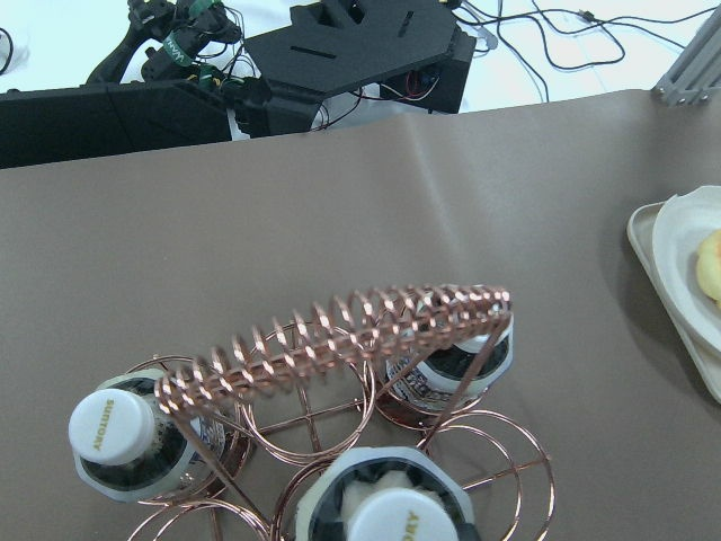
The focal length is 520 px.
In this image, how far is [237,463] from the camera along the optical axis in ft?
1.243

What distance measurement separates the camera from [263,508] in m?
0.373

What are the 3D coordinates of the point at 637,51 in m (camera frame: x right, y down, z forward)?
(0.424, -0.341, 0.801)

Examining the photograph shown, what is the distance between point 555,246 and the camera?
1.551 ft

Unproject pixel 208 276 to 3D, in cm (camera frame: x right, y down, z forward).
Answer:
(-12.9, 0.3, 44.5)

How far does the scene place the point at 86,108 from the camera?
0.516 m

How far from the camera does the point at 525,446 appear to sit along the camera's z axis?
0.398 m

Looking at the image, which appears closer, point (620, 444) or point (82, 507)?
point (82, 507)

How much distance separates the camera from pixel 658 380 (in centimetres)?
42.5

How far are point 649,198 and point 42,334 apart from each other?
0.548 meters

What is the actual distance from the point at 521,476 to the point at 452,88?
48.1 centimetres

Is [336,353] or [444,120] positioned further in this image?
[444,120]

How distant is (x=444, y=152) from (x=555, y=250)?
14.1 cm

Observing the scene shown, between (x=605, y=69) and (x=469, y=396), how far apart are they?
688 mm

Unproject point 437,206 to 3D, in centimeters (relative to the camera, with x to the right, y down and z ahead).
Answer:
(7.1, -6.2, 48.4)

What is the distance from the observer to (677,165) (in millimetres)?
516

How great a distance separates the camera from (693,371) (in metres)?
0.429

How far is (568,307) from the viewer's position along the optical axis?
449 mm

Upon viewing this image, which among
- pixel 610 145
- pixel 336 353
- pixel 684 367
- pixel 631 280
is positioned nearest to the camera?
pixel 336 353

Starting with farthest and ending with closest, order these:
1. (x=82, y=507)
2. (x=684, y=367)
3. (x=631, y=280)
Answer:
(x=631, y=280)
(x=684, y=367)
(x=82, y=507)

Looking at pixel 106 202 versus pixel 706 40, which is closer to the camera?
pixel 106 202

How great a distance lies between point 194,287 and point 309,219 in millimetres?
116

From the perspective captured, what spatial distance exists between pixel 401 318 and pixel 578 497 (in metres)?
0.270
